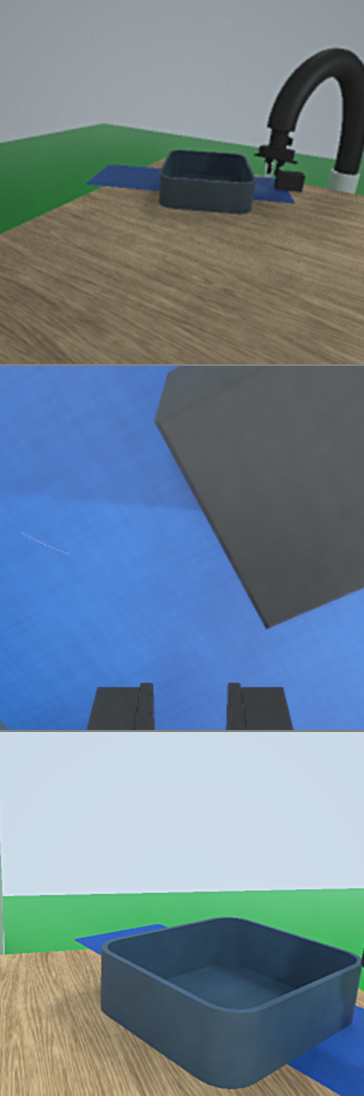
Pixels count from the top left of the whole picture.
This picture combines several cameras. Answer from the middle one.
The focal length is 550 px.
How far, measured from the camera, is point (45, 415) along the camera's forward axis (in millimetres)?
128

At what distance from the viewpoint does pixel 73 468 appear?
133 mm

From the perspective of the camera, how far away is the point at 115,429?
12.9 cm

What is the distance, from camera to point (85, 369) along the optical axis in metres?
0.124

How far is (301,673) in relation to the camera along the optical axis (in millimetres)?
157

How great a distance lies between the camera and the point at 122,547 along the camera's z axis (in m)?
0.141

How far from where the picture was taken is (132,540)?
0.141 m
